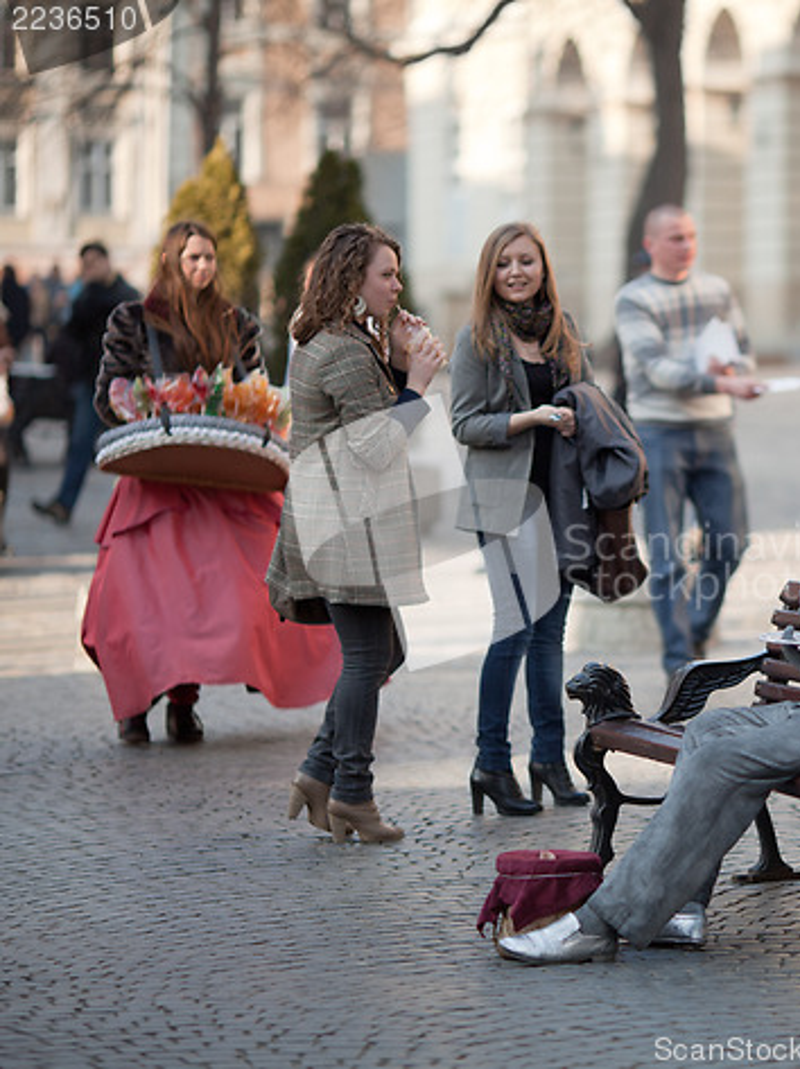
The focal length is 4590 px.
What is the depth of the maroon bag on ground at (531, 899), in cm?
1151.8
